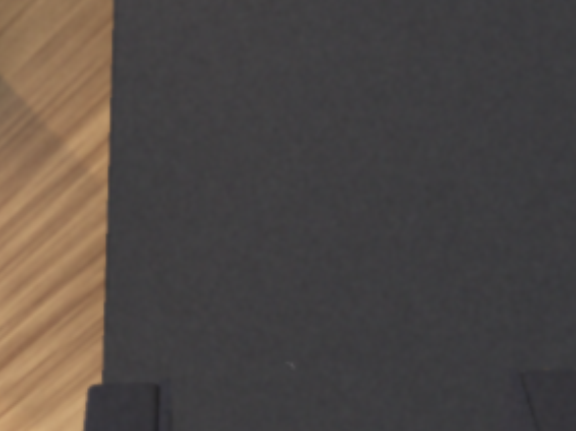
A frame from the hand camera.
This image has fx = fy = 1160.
which one closer to camera, the spot at [224, 289] or the box near [473, 31]?
Answer: the box near [473, 31]
Check if the spot at [145, 155] is closer to camera than the spot at [467, 373].
Answer: yes
checking depth order, the spot at [96, 293] or the spot at [296, 371] nearer the camera?
Answer: the spot at [296, 371]
what's the real distance the box near [473, 31] to the spot at [467, 373]
Answer: 8.4 centimeters
